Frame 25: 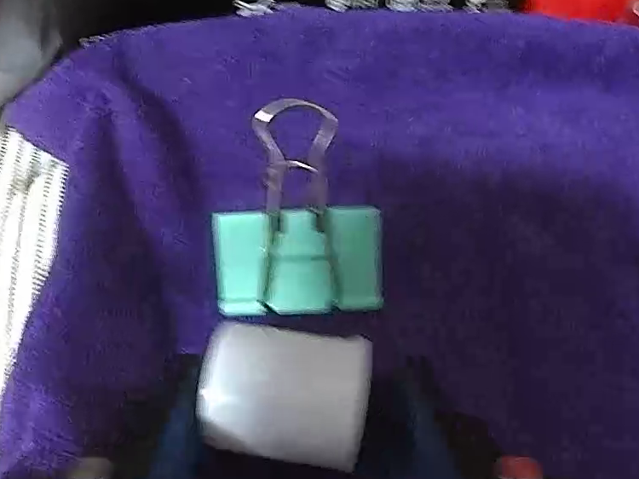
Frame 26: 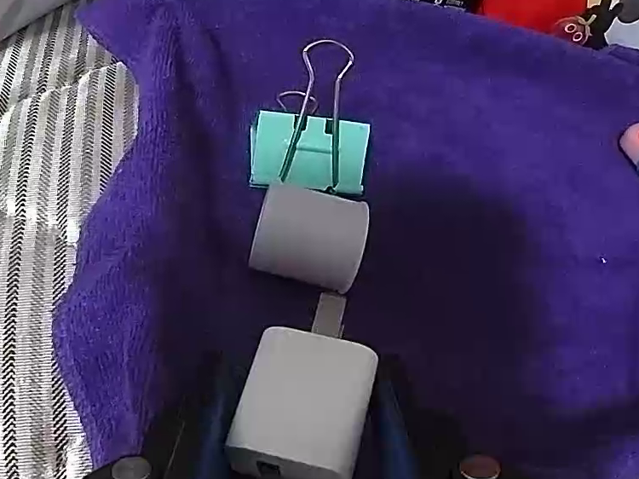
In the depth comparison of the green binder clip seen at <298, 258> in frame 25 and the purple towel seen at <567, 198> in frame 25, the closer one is the green binder clip.
